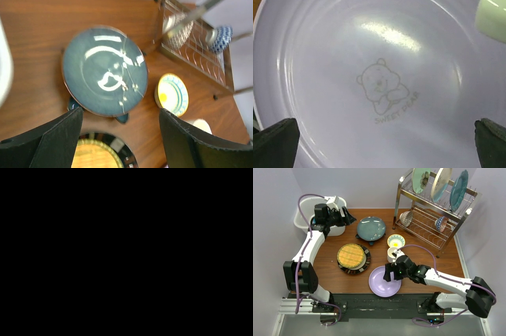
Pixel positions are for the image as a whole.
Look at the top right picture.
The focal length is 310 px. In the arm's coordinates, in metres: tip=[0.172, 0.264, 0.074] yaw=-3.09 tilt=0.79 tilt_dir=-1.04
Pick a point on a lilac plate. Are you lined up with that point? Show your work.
Lilac plate: pixel (389, 83)
Spot straight below the gripper: (424, 98)
Offset right in the picture ≈ -0.025 m
Offset up in the picture ≈ 0.009 m
Picture right, in the arm's axes = (cos(yaw), sin(yaw)) = (cos(-3.09), sin(-3.09)) = (-0.999, -0.052)
Picture up, in the arm's axes = (-sin(yaw), cos(yaw)) = (0.052, -0.999)
Move = offset right × picture right + offset up × picture up = -0.025 × (-0.999, -0.052) + 0.009 × (0.052, -0.999) = (0.025, -0.008) m
New position = tip + move = (0.172, 0.264) + (0.025, -0.008) = (0.197, 0.256) m
Length of the move = √(0.025² + (-0.008)²) = 0.026 m
Lined up (within 0.02 m)? 0.026 ≥ 0.02, so no
